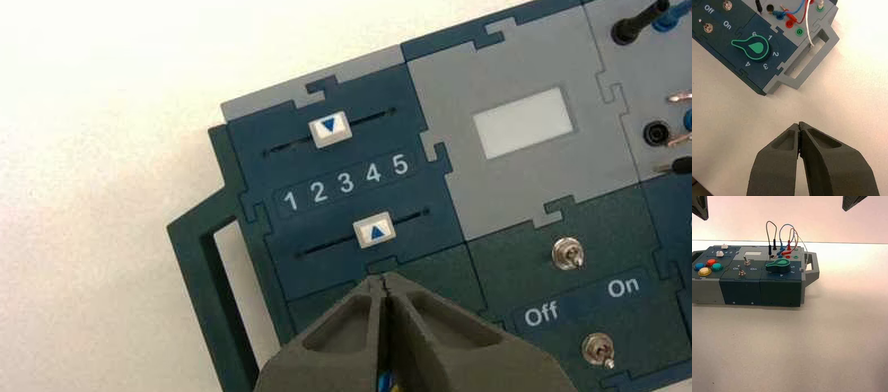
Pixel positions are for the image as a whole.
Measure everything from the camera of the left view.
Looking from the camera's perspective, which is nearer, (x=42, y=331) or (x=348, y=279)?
(x=348, y=279)

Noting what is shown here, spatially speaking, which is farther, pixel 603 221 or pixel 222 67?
pixel 222 67

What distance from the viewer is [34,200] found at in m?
0.349

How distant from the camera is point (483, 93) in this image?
10.34 inches

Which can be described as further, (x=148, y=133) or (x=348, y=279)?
(x=148, y=133)

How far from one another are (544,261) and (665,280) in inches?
2.65

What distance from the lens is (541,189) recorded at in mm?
262

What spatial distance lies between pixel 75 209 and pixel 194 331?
0.401 ft

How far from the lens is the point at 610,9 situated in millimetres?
261

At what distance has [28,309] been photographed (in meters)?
0.347

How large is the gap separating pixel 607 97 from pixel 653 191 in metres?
0.057

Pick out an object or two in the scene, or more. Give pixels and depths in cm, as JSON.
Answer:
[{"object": "pale blank panel", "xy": [524, 122], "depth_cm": 26.2}]

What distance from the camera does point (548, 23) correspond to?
0.262 meters

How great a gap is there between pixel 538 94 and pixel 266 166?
5.97 inches

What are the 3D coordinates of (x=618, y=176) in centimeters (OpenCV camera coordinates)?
(14.7, -1.0, 26.1)

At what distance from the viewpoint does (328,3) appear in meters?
0.351

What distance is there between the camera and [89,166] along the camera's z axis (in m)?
0.349

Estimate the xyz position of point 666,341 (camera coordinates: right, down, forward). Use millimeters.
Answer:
(175, 80, 261)
